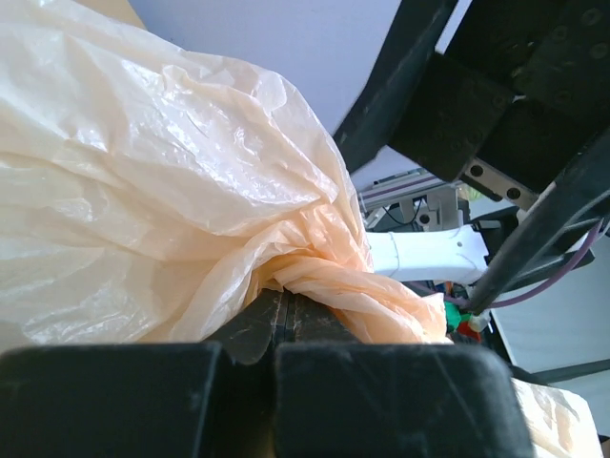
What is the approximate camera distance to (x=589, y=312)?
7.165 feet

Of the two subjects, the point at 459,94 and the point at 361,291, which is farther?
the point at 459,94

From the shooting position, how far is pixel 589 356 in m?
2.131

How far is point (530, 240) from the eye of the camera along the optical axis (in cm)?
11.8

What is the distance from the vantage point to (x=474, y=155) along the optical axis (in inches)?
6.13

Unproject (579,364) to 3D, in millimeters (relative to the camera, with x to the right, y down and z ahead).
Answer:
(1564, 746, 2126)

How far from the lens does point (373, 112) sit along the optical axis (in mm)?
140

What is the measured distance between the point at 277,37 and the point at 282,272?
1.624 ft

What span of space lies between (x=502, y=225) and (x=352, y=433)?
49.7 centimetres

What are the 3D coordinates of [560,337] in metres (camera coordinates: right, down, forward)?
(1.490, 0.605, 2.171)

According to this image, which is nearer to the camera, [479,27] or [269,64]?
[479,27]

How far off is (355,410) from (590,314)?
9.061 feet

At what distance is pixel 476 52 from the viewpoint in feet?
0.476

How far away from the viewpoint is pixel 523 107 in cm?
14.0

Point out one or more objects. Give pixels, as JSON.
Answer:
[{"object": "bag", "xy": [163, 181]}]

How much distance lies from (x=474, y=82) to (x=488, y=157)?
0.031 meters

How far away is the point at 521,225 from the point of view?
123 mm

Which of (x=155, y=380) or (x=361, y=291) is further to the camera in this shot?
(x=361, y=291)
